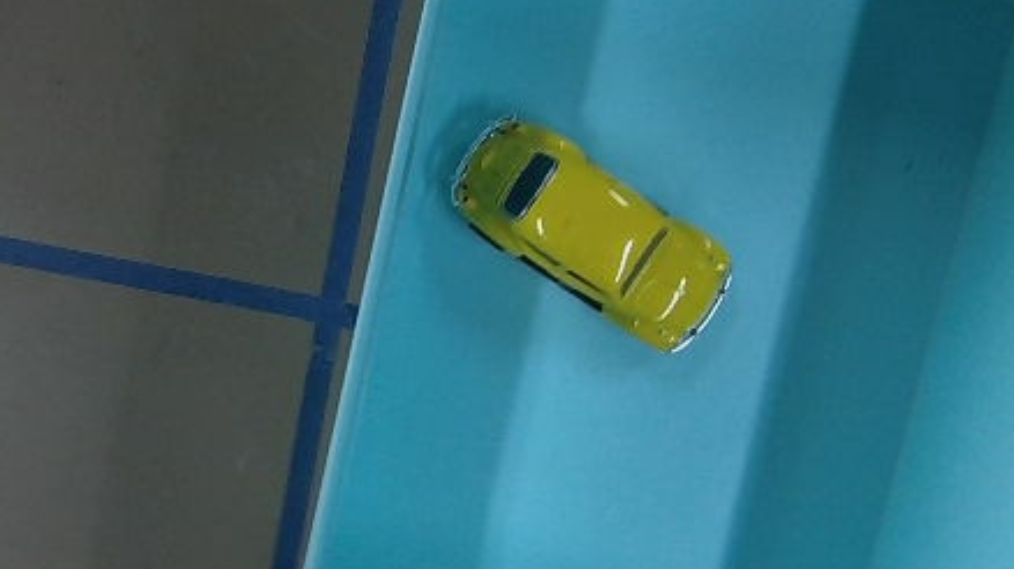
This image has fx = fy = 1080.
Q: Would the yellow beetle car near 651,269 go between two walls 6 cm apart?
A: Yes.
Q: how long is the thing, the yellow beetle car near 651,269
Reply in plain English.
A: I make the yellow beetle car near 651,269 about 10.8 cm.
